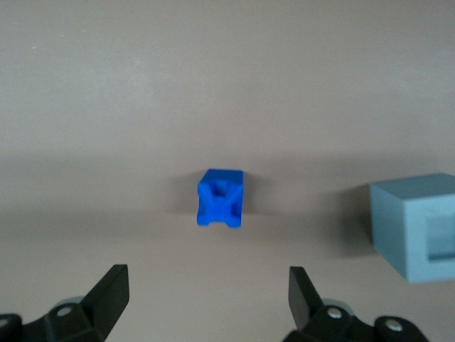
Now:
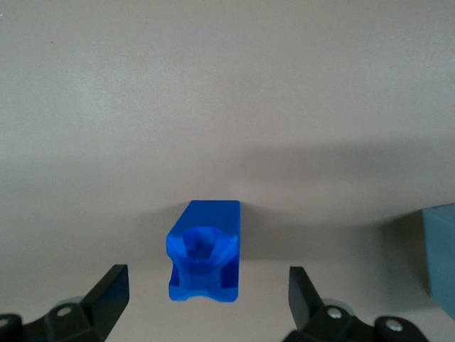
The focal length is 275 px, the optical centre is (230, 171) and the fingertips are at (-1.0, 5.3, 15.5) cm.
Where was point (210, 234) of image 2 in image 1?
[224, 186]
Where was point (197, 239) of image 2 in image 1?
[215, 189]
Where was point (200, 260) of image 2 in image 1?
[219, 199]
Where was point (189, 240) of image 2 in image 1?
[212, 188]
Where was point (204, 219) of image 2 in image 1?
[220, 177]
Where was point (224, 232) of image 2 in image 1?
[235, 183]
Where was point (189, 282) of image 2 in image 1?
[211, 213]
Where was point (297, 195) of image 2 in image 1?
[283, 169]
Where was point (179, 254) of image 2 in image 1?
[206, 195]
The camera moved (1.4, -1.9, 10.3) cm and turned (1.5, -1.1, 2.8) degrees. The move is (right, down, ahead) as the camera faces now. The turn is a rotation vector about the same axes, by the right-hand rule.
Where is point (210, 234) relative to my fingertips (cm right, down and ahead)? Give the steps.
Match in image 1: (224, 186)
Lens distortion: small
Corrected for the turn = (224, 186) rotated by (-1.5, 1.1, -2.8) degrees = (230, 193)
Disparity in y = 193 − 234 = -41 px
Pixels from centre = 193 − 171 = 22 px
Depth = (focal length × move down − pixels from centre × move ahead) ÷ disparity = (275 × (-1.9) − 22 × 10.3) ÷ (-41) = (-522.5 − 226.6) ÷ (-41) = -749.1 ÷ (-41) = 18.3 cm
Right of the camera = (x − centre x) × depth ÷ focal length = (210 − 230) × 18.3 ÷ 275 = -1.3 cm
Down from the camera = (y − centre y) × depth ÷ focal length = (234 − 171) × 18.3 ÷ 275 = 4.2 cm
From the fingertips = (right, down, depth) − fingertips = (-1.3, 4.2, 18.3) − (-1.0, 5.3, 15.5) = (-0.3, -1.1, 2.8) cm
Between the fingers? no
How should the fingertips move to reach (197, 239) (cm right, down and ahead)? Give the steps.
Match in image 1: (215, 189)
Lens distortion: small
Corrected for the turn = (215, 189) rotated by (-1.5, 1.1, -2.8) degrees = (221, 197)
Disparity in y = 197 − 239 = -42 px
Pixels from centre = 197 − 171 = 26 px
Depth = (focal length × move down − pixels from centre × move ahead) ÷ disparity = (275 × (-1.9) − 26 × 10.3) ÷ (-42) = (-522.5 − 267.8) ÷ (-42) = -790.3 ÷ (-42) = 18.8 cm
Right of the camera = (x − centre x) × depth ÷ focal length = (197 − 230) × 18.8 ÷ 275 = -2.3 cm
Down from the camera = (y − centre y) × depth ÷ focal length = (239 − 171) × 18.8 ÷ 275 = 4.6 cm
From the fingertips = (right, down, depth) − fingertips = (-2.3, 4.6, 18.8) − (-1.0, 5.3, 15.5) = (-1.3, -0.7, 3.3) cm
Between the fingers? no
